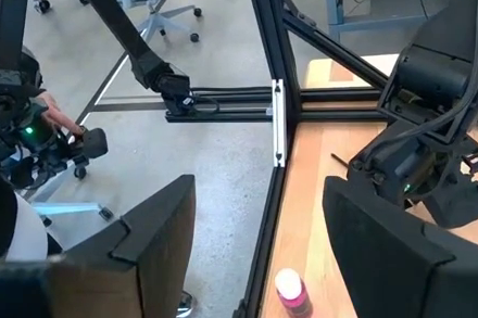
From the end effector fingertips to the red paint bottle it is 32.1 centimeters.
